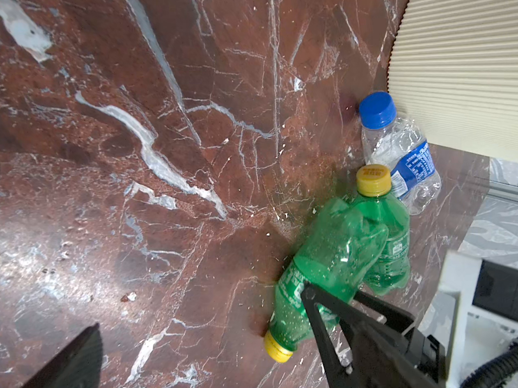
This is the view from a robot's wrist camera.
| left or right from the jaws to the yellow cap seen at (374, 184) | right |
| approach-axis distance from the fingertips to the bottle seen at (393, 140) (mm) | 208 |
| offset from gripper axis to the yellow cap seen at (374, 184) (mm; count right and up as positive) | +144, -31 |
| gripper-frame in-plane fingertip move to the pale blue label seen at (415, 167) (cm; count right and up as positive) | +21, -3 |
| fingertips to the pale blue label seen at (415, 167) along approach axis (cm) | 21 |
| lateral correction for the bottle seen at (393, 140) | right |
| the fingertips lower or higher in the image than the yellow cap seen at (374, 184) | lower |
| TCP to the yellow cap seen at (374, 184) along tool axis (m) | 0.17 |
